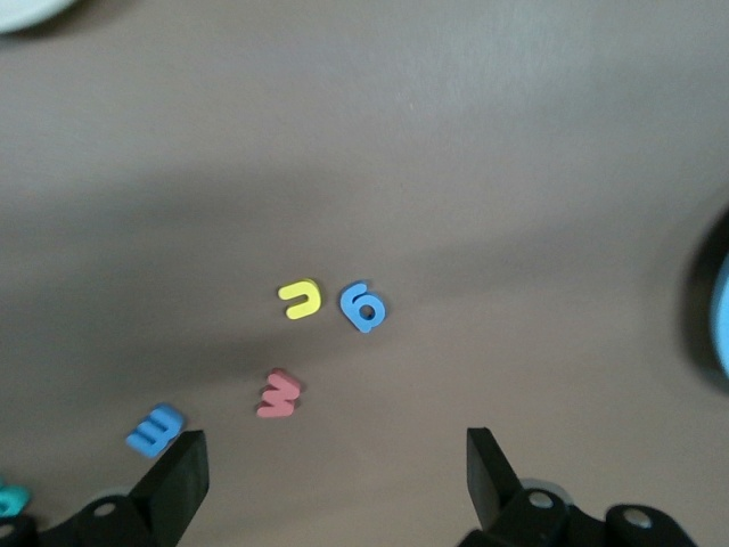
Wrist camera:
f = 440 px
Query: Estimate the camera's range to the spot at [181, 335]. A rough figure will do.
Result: 30 centimetres
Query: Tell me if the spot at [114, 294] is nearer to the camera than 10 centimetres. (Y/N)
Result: N
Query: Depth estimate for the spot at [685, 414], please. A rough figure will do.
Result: 35 centimetres
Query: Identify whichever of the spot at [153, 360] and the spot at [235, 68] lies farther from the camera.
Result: The spot at [153, 360]
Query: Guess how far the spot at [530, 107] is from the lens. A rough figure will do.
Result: 27 centimetres
